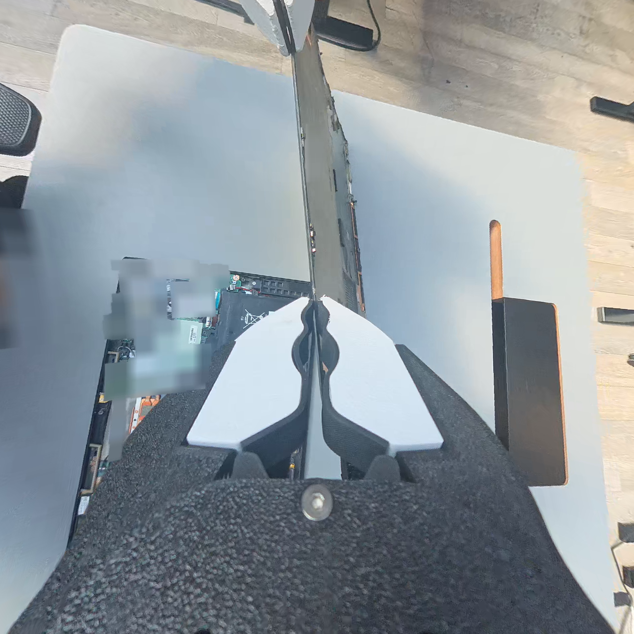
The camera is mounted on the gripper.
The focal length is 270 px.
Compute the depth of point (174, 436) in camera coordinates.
It's about 6.4 centimetres away.
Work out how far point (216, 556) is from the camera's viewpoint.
4.3 centimetres.
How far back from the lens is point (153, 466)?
It's about 5.8 centimetres away.
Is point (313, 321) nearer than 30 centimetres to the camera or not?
yes
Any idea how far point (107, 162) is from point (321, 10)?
About 155.3 centimetres.
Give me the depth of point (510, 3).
Roughly 159.3 centimetres.
